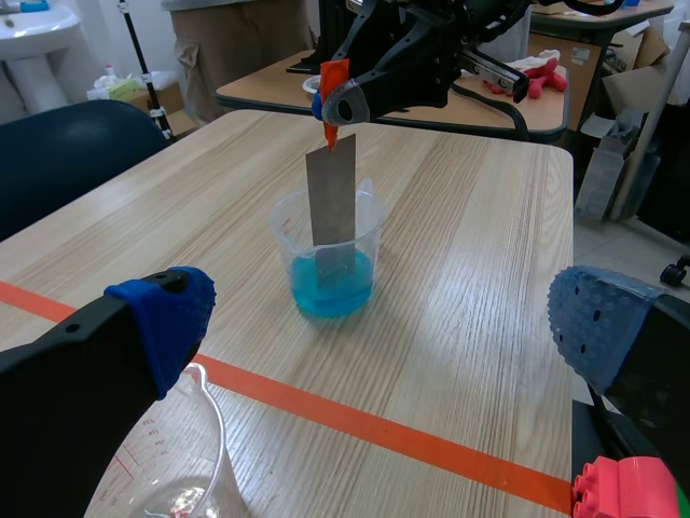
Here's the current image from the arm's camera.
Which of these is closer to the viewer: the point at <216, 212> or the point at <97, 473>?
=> The point at <97, 473>.
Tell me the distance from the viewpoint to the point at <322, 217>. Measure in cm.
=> Around 31.3 centimeters.
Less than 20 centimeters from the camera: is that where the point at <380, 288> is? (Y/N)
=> N.
